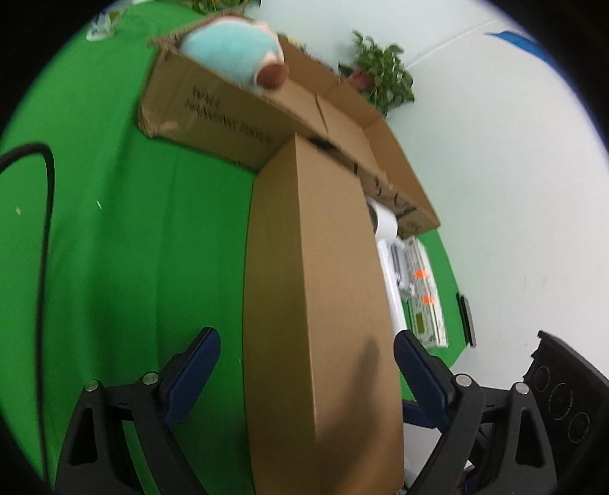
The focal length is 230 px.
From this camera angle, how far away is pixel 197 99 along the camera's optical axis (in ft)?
0.393

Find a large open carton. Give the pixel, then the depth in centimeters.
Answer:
(228, 114), 13.9 centimeters

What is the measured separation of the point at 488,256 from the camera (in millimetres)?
680

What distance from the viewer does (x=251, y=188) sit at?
0.629ft

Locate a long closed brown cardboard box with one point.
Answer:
(316, 305)

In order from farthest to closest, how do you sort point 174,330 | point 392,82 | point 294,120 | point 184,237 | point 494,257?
point 392,82
point 494,257
point 294,120
point 184,237
point 174,330

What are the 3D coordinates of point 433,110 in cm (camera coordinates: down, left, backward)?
(-77.6, -64.1, -87.1)

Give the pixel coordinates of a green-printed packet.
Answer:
(423, 293)

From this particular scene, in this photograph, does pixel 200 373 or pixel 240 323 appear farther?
pixel 240 323

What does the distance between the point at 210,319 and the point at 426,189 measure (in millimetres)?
1039

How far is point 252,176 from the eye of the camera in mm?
198

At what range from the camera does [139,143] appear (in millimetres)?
124

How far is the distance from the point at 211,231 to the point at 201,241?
1.2 centimetres

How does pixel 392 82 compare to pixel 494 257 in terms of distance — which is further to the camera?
pixel 392 82

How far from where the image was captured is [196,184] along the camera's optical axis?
150mm

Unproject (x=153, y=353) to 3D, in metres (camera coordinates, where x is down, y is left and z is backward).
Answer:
(0.046, 0.078, -0.094)

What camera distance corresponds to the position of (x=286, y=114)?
150 mm

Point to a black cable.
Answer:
[46,229]

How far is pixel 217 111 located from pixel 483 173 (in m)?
0.997

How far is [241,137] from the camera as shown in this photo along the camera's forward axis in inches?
6.40

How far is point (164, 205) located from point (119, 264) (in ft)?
0.165
